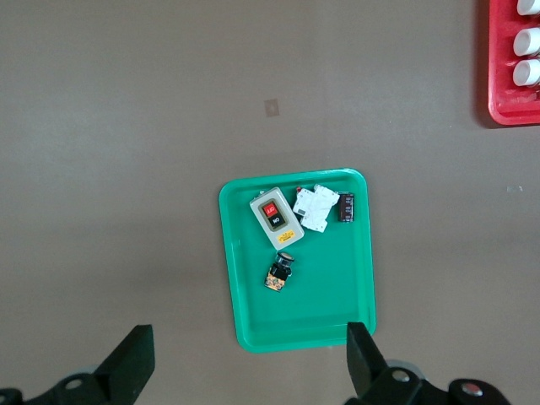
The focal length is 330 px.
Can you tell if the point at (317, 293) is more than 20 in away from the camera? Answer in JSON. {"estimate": true}
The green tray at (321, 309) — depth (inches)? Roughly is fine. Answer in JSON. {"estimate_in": 25}
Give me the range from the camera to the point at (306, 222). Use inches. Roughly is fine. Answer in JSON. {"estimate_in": 23}
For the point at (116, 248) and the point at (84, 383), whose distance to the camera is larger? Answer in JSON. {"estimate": "point at (116, 248)"}
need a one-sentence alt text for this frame A green tray holding a switch box, a small bottle and other small parts sits on a grey-brown surface, with a red tray in the corner.
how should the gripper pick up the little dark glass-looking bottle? gently, around its sides
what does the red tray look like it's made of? plastic, by the look of it
